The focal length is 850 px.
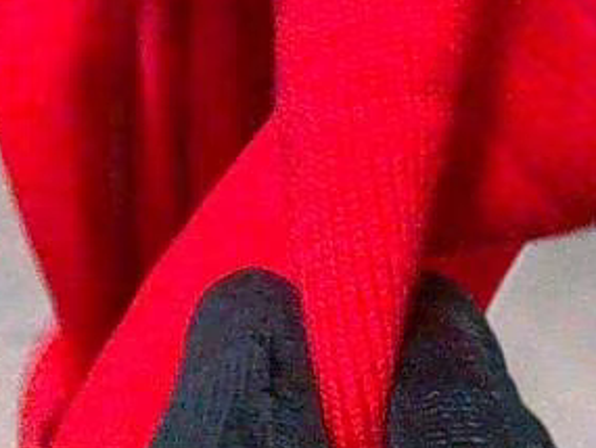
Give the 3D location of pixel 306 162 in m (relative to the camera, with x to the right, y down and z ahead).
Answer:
(0.001, -0.005, 0.072)

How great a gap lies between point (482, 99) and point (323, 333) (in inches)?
1.06

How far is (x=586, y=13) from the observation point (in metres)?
0.07

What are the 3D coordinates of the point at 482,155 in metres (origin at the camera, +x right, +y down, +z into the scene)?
(0.017, -0.006, 0.080)

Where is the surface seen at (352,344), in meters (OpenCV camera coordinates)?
(0.004, 0.010, 0.066)

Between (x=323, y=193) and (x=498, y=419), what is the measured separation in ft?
0.07

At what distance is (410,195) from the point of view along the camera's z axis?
7.0cm

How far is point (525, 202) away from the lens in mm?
81

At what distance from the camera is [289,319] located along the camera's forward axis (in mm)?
70

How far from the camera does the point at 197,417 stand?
2.46 inches

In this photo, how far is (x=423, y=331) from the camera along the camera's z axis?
0.07 meters

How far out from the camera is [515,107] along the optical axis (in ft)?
0.25

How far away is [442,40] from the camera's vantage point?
71mm

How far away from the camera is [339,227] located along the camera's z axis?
0.07m
